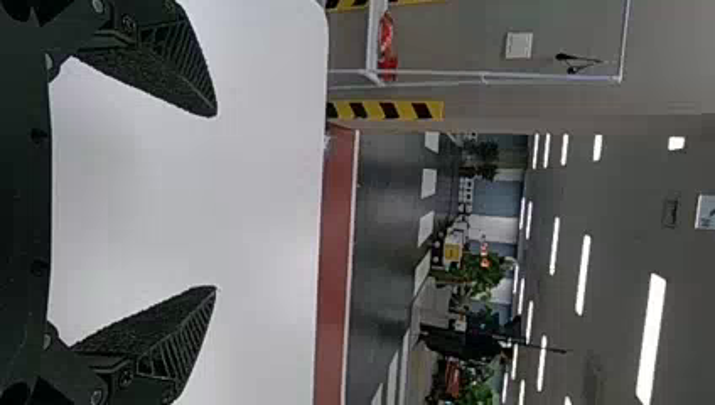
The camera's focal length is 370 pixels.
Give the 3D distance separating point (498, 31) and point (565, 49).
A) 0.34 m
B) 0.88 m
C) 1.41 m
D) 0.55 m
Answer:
A
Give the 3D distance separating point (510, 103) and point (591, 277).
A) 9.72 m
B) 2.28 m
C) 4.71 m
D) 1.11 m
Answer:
C
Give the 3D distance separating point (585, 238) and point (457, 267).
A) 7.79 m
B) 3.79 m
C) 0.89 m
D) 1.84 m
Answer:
B
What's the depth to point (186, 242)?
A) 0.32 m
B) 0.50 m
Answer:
A
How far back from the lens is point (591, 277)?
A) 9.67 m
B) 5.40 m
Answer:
B
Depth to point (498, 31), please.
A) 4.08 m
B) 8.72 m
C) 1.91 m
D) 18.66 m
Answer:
C
